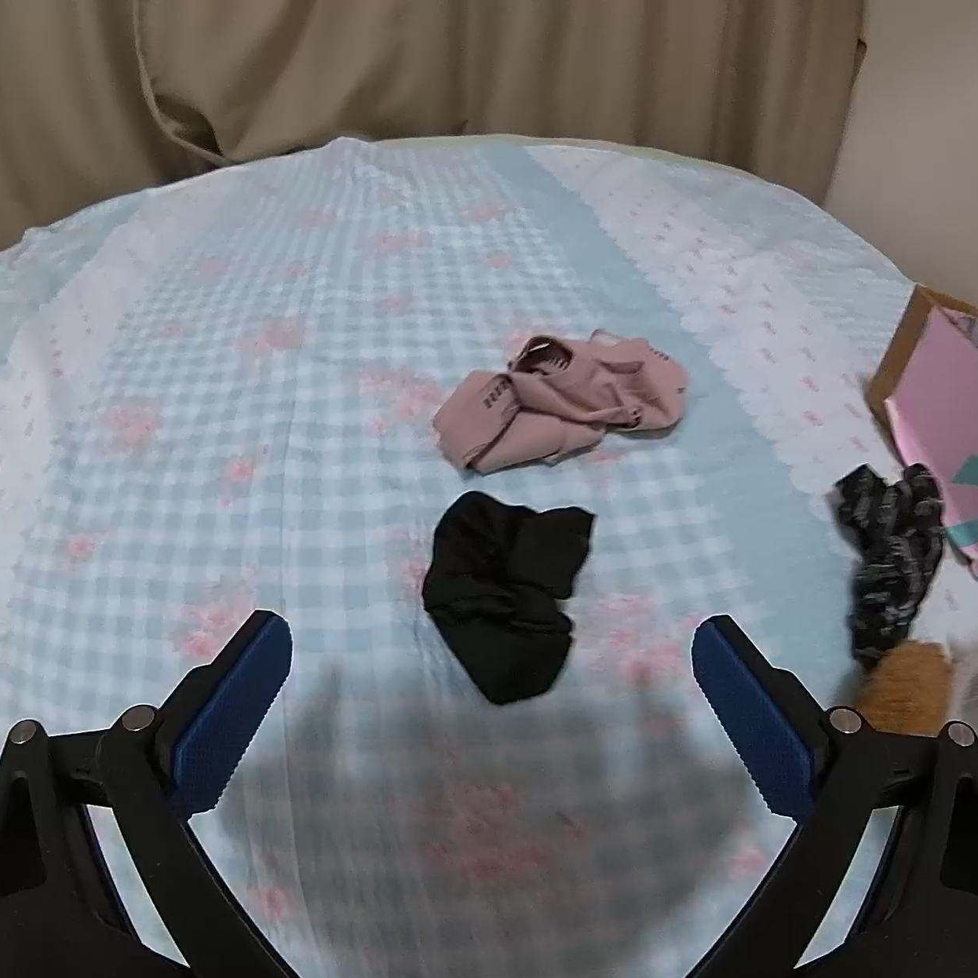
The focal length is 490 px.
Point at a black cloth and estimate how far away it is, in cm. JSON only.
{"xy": [500, 575], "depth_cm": 15.9}
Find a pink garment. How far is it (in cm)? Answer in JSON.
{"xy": [561, 395], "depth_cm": 21.9}
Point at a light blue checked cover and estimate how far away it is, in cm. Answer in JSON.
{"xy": [164, 423], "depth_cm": 22.2}
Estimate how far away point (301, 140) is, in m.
0.60
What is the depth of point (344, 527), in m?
0.19
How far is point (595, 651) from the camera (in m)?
0.17
